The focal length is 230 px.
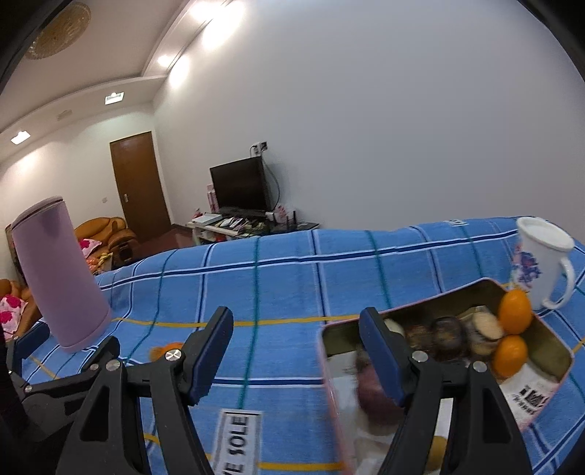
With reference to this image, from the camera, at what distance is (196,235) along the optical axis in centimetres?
239.7

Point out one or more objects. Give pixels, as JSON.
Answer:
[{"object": "fruit tin", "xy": [548, 350]}]

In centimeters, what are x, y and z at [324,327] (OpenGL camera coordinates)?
(2.3, -6.0, -17.0)

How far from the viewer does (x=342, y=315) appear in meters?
0.24

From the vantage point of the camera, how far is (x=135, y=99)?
8.590 ft

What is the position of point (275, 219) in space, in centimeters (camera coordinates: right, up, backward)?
(-13.8, 23.0, -159.7)

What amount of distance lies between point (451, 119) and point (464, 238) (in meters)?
0.95

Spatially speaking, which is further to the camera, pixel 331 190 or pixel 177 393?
pixel 331 190

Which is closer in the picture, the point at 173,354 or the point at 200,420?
the point at 173,354

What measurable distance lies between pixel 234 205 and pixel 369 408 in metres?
2.05

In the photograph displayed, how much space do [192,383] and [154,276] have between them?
0.998 ft

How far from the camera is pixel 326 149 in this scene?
132.6 centimetres

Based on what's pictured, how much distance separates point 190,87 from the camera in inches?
79.73

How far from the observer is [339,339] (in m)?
0.18

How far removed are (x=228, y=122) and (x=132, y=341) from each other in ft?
7.07

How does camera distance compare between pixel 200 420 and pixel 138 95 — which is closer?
pixel 200 420

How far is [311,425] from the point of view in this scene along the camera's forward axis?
13.2 centimetres

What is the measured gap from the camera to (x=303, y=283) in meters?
0.27
